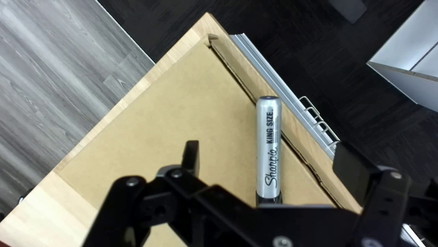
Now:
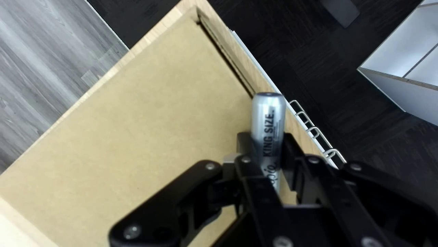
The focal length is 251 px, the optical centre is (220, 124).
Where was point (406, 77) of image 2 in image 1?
[413, 70]
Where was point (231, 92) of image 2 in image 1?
[235, 97]
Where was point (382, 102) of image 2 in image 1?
[393, 95]
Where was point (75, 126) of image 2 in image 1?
[121, 125]
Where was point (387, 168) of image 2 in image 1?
[400, 160]
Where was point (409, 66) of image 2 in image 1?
[416, 59]
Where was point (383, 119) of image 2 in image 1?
[395, 112]
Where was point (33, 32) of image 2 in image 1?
[59, 42]
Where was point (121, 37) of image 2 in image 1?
[138, 43]
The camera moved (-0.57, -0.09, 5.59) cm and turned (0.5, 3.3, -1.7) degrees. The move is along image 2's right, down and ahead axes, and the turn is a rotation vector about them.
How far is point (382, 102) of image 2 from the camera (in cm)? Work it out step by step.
Same point in image 1: (393, 95)
Lens distortion: small
Corrected for the turn = (393, 95) rotated by (-0.5, -3.3, 1.7) degrees = (373, 103)
Parallax in x = 373 − 382 = -9 px, too small to triangulate
Estimated depth ≈ 107.8 cm
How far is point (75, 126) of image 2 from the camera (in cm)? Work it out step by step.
Same point in image 1: (121, 125)
Lens distortion: small
Corrected for the turn = (121, 125) rotated by (-0.5, -3.3, 1.7) degrees = (104, 124)
Parallax in x = 104 − 75 = 29 px
Pixels from centre = 104 − 220 = -116 px
Depth = (focal length × move right − pixels from centre × move ahead) / parallax = (251 × (-0.57) − (-116) × 5.59) / 29 = (-143.07 − (-648.44)) / 29 = 505.37 / 29 = 17.4 cm
